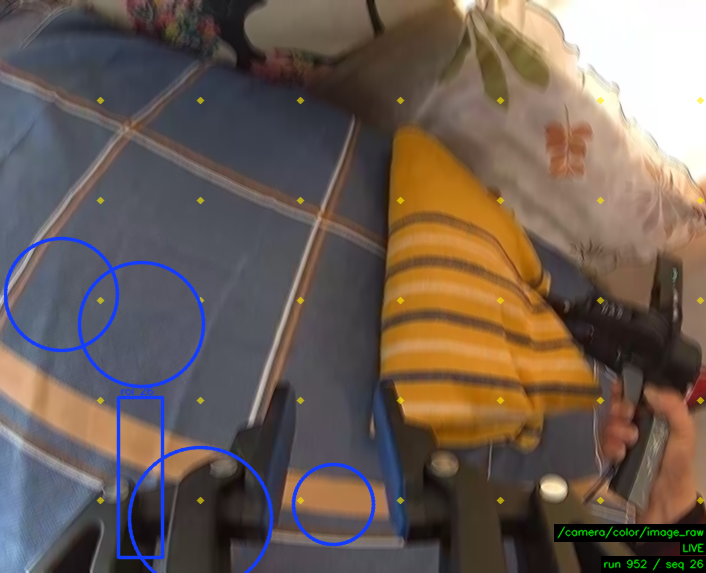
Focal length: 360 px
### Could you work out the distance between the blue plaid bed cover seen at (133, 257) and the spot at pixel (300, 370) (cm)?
Roughly 13.6 cm.

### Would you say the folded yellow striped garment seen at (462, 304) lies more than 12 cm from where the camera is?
Yes.

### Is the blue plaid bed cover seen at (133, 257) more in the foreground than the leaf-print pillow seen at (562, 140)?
Yes.

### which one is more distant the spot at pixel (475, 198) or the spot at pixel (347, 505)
The spot at pixel (475, 198).

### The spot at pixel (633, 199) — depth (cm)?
Roughly 36.6 cm.

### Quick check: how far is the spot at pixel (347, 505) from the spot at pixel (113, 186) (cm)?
Roughly 28.0 cm.

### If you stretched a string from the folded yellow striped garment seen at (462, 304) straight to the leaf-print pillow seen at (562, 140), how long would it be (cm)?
Roughly 25.3 cm.

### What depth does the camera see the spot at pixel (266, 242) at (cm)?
Roughly 26.1 cm.

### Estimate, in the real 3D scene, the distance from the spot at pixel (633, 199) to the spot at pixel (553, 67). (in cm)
Roughly 22.1 cm.

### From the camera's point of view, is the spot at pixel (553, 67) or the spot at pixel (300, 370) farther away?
The spot at pixel (553, 67).

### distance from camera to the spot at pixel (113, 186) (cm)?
Roughly 21.5 cm.

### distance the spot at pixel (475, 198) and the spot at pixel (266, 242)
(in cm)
Roughly 19.5 cm.

